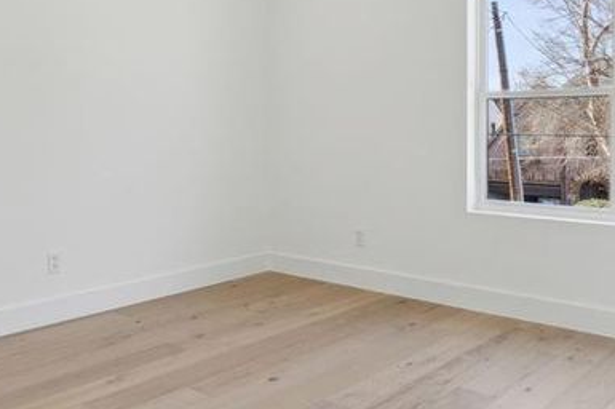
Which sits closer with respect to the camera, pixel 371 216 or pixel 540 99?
pixel 540 99

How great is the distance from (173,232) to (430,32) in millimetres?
2215

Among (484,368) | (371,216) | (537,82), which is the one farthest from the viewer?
(371,216)

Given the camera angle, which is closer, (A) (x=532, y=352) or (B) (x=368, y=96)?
(A) (x=532, y=352)

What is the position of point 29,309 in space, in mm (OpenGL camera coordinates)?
(-1587, -575, -3899)

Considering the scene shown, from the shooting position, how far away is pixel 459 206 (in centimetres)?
420

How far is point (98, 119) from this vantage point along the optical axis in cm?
413

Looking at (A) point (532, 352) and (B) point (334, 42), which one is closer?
(A) point (532, 352)

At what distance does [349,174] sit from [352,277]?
725 mm

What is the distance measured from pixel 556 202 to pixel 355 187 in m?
1.39

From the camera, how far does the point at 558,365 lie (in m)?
3.24

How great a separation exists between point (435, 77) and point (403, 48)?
12.8 inches

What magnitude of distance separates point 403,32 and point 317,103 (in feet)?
2.89

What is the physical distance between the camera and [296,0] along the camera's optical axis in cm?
493

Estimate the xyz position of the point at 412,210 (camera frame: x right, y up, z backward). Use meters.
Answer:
(0.71, -0.02, -4.43)

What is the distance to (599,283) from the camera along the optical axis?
3.63 metres

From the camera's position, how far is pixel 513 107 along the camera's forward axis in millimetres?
4043

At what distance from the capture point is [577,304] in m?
3.72

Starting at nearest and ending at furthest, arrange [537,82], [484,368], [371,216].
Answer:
[484,368] → [537,82] → [371,216]

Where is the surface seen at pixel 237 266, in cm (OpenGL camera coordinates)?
(-52, -43, -507)

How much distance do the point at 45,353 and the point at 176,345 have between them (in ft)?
2.17

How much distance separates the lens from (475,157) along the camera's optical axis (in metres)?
4.20

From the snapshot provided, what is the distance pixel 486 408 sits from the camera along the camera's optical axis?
110 inches
